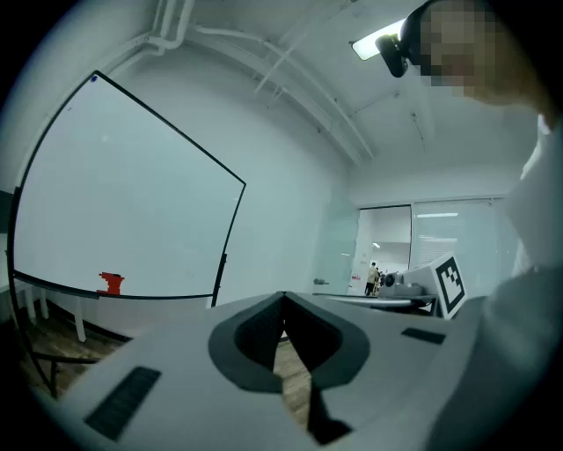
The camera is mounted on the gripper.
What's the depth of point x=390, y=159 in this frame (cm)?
178.8 centimetres
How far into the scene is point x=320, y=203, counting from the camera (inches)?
73.8 inches
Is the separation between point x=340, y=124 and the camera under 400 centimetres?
yes
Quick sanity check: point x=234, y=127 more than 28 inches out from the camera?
yes
